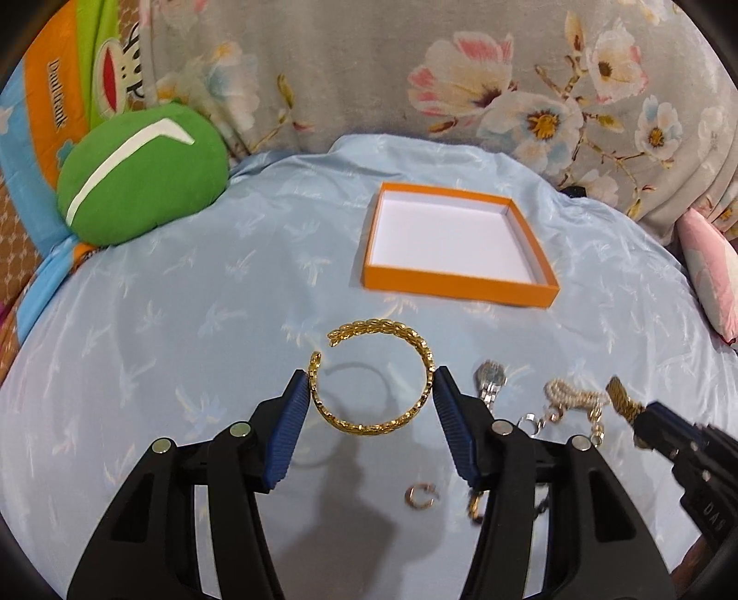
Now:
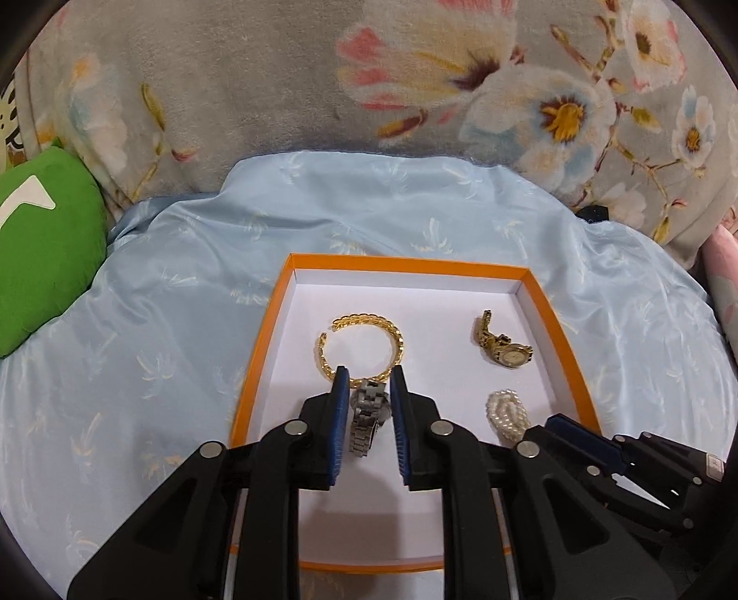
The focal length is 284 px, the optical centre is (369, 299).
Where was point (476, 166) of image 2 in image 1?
[486, 152]
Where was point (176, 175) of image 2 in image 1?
[292, 139]
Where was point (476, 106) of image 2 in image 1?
[487, 116]
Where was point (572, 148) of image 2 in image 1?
[551, 143]
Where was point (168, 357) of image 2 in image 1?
[311, 224]
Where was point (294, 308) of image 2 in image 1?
[384, 209]
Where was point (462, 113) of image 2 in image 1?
[478, 120]
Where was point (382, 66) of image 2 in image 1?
[433, 91]
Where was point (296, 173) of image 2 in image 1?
[381, 146]
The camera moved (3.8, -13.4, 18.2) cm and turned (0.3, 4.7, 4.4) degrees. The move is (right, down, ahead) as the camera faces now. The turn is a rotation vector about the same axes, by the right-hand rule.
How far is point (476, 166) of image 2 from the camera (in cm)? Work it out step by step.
In image 1: (486, 152)
Lens distortion: too large to triangulate
Estimated depth: about 27.8 cm
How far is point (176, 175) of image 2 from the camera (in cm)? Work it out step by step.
In image 1: (292, 139)
Lens distortion: too large to triangulate
Estimated depth: about 27.3 cm
